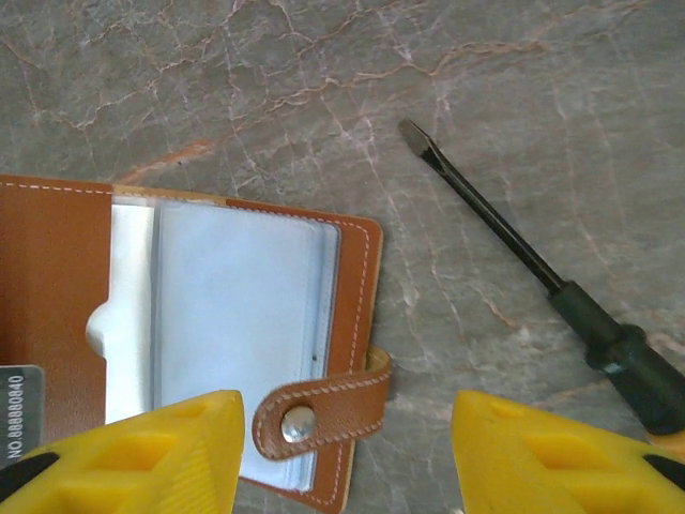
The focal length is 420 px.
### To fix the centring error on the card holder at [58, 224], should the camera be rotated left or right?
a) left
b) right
a) left

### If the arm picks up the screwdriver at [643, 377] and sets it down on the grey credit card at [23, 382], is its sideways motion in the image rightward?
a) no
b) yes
a) no

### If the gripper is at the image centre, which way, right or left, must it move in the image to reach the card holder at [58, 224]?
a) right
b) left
b) left

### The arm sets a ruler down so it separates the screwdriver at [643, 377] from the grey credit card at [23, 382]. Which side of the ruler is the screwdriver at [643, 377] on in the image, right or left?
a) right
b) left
a) right

